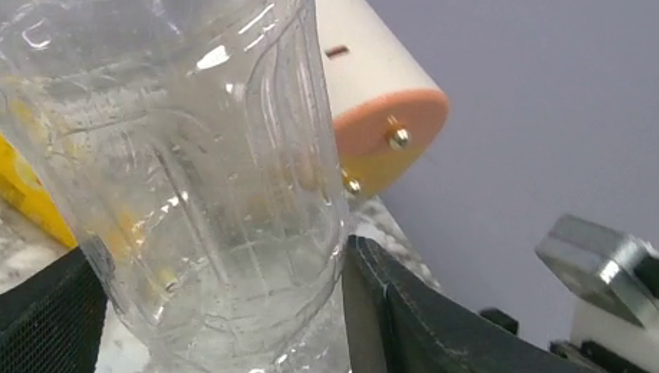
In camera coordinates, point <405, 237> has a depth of 34 inches.
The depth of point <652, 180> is 28 inches.
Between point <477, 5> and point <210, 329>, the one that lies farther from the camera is point <477, 5>.
